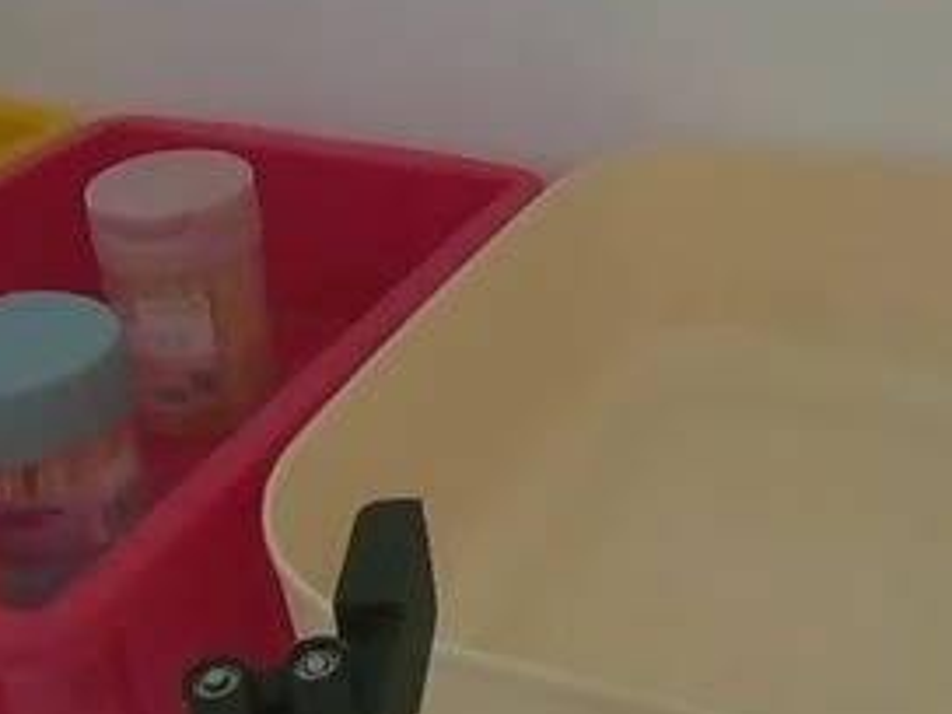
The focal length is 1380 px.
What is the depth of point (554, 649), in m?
0.360
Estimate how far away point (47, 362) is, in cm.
32.1
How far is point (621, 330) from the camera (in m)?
0.467
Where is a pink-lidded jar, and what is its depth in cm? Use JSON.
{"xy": [173, 215], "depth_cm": 39.8}
